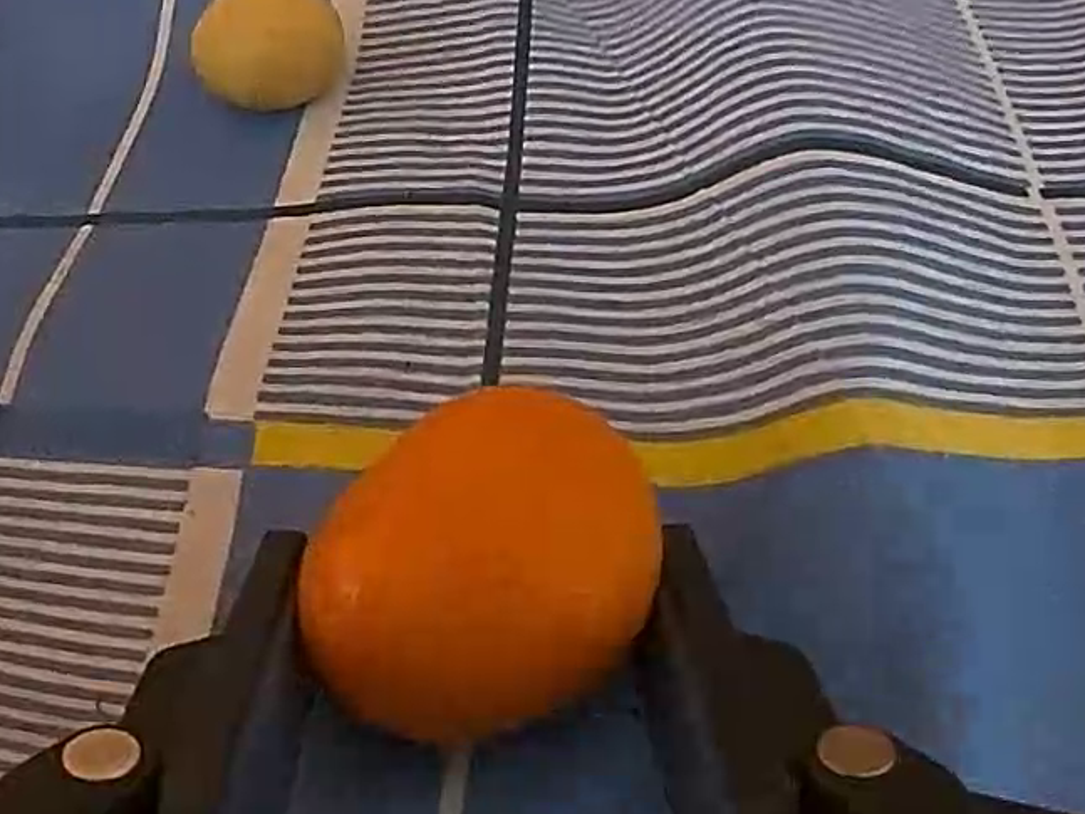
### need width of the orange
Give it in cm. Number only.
4.0

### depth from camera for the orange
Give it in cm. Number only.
9.5

